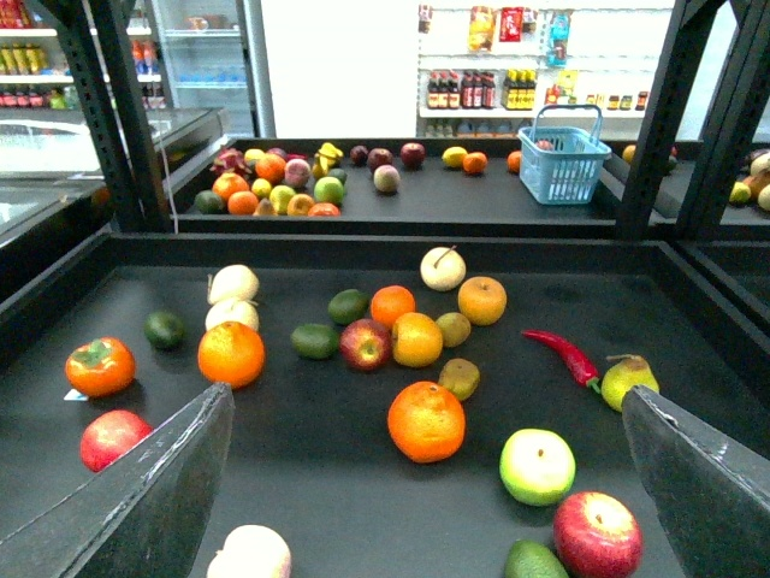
Kindly provide the distance between the red chilli at column 562, row 354 and the red apple at column 597, row 532. -> 36.4 cm
Okay, the red apple at column 597, row 532 versus the red chilli: which one's closer to the camera? -> The red apple
Would the green apple at column 537, row 466 go between two walls 18 cm apart? -> Yes
Which is nearest the camera out of the green apple at column 537, row 466 and the yellow round fruit? -> The green apple
